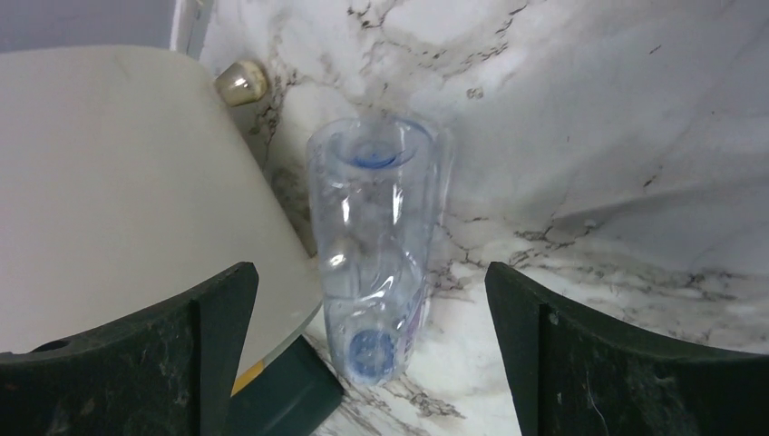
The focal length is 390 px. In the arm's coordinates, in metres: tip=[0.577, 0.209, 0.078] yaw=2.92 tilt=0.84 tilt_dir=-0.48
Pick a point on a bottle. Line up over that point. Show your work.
Bottle: at (372, 154)
Spot straight below the gripper: (463, 206)
Gap right in the picture ~ -0.024 m
Gap up in the picture ~ 0.029 m
Picture right, in the arm's axes = (cos(yaw), sin(yaw)) = (cos(2.92), sin(2.92)) = (-0.976, 0.220)
Picture up, in the arm's axes = (-sin(yaw), cos(yaw)) = (-0.220, -0.976)
Move = gap right * picture right + gap up * picture up = -0.024 * (-0.976, 0.220) + 0.029 * (-0.220, -0.976) = (0.017, -0.034) m
Goal = tip + move = (0.577, 0.209) + (0.017, -0.034) = (0.594, 0.175) m
Length of the move = sqrt(0.017**2 + (-0.034)**2) = 0.038 m
Lined up to begin with (within 0.02 m)? 0.038 >= 0.02, so no
